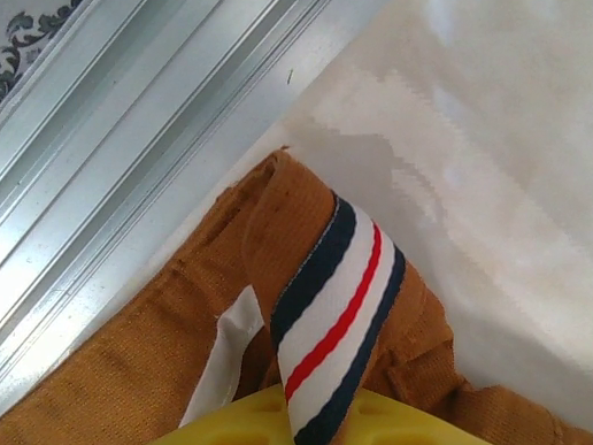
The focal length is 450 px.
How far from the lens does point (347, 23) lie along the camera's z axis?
96mm

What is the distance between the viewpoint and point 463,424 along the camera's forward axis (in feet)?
0.293

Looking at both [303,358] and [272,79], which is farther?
[272,79]

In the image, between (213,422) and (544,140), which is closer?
(213,422)

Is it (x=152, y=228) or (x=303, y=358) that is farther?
(x=152, y=228)

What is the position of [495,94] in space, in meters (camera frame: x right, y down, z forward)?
(0.042, -0.027, 0.093)

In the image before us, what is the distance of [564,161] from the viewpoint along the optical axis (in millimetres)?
93

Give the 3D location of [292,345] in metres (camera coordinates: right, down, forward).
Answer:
(-0.001, 0.020, 0.072)

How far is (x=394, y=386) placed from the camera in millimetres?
93

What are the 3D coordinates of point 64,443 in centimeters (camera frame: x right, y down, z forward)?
(-5.4, 5.2, 10.5)

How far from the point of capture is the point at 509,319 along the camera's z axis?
0.316 feet

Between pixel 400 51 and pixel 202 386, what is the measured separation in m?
0.084

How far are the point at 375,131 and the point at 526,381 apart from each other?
0.213 feet

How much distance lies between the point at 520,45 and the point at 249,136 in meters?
0.059

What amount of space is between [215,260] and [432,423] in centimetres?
5.4

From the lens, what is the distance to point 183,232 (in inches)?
4.07

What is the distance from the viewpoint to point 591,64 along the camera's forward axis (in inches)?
3.61

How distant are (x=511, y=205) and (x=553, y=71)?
2.9 centimetres

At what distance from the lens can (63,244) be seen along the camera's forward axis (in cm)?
10.5

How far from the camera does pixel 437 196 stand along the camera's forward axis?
3.75 inches
